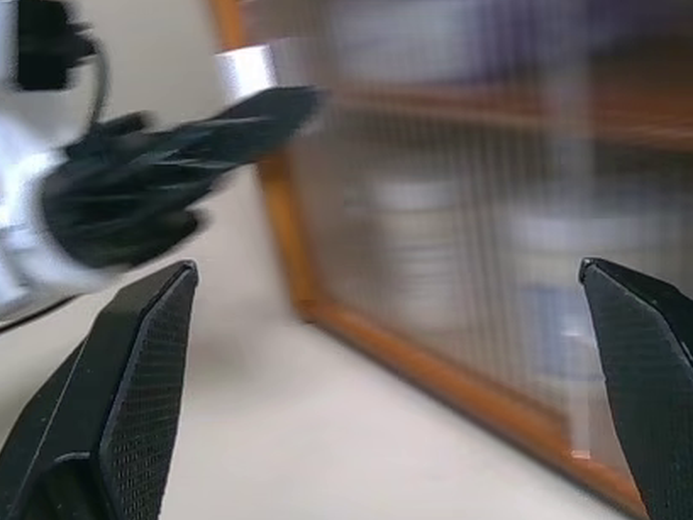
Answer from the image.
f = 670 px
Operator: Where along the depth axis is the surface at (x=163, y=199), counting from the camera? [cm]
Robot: Close to 25.7 centimetres.
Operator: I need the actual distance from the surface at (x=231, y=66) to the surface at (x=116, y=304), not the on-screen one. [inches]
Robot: I get 12.3 inches.
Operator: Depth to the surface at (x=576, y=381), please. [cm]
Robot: That's 27.5 centimetres.
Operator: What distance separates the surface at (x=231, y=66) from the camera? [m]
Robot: About 0.379 metres.
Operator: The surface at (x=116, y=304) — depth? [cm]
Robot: Around 9.0 centimetres.
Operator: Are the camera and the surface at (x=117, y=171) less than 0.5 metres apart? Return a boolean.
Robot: True
